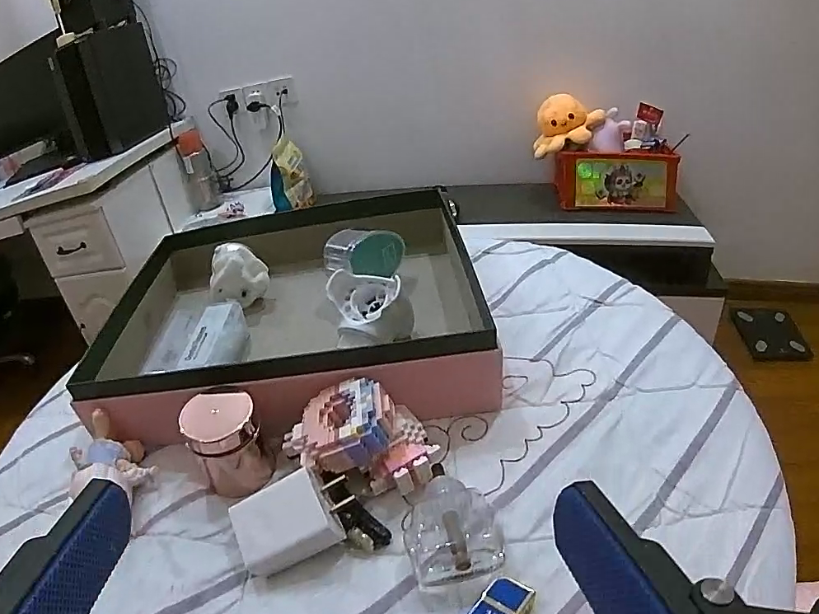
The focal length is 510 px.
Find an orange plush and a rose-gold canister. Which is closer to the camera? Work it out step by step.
Orange plush: pixel (565, 120), depth ≈ 108.7 cm
Rose-gold canister: pixel (222, 429), depth ≈ 26.7 cm
Comparison: 26.7 < 108.7
Closer to the camera: rose-gold canister
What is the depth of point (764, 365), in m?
1.093
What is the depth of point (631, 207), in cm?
112.7
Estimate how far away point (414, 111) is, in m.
1.337
